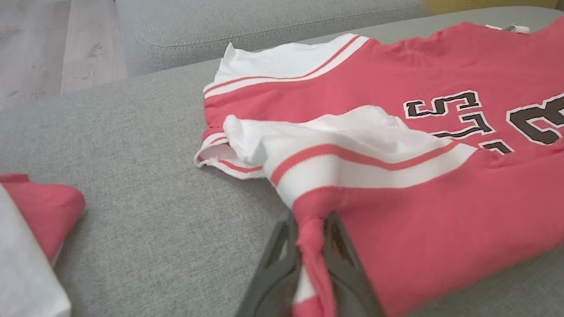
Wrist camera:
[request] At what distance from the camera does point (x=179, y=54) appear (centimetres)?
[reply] 49.9 cm
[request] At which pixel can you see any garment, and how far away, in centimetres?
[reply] (x=480, y=165), 16.2 cm
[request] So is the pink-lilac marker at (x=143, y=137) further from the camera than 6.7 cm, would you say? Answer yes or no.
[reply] I can't spot any pink-lilac marker.
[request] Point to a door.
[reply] I can't answer that: there isn't a door in the photo.
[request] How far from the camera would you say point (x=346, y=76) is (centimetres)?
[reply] 27.2 cm
